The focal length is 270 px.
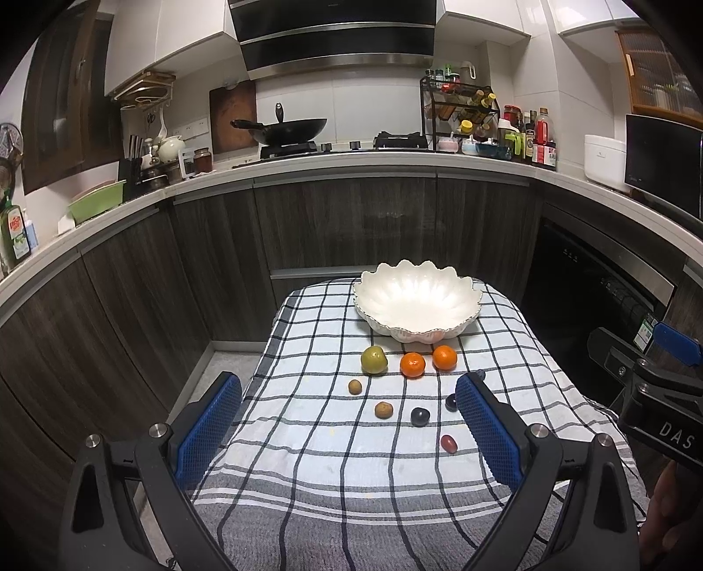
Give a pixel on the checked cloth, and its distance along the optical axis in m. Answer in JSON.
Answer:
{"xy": [308, 466], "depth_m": 0.315}

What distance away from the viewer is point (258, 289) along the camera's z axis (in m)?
1.005

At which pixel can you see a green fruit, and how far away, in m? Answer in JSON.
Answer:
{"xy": [374, 359], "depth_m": 0.447}

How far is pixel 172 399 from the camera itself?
0.826 meters

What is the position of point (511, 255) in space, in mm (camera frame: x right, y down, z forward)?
(614, -164, 873)

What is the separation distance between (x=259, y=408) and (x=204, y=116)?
148.7 cm

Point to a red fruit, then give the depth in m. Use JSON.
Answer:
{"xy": [448, 444], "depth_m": 0.319}

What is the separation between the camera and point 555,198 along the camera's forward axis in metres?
0.637

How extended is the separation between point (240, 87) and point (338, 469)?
5.173ft

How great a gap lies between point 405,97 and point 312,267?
3.191ft

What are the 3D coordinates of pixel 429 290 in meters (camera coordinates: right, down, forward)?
(0.205, -0.022, 0.658)

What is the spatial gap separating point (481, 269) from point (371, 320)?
2.074ft

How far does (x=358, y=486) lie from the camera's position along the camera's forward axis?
0.287 meters

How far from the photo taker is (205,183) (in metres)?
0.759

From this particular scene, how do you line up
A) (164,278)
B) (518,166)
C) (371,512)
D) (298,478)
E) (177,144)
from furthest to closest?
(177,144), (164,278), (518,166), (298,478), (371,512)

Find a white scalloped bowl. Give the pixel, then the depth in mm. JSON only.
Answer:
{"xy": [415, 305], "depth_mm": 628}

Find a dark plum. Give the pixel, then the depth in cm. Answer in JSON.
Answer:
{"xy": [420, 416], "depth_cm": 35.9}

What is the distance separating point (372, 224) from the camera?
2.796 feet

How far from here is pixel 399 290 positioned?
0.669 metres

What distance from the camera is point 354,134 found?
1.158 meters

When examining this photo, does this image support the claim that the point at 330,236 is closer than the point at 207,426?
No

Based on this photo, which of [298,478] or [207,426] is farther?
[298,478]
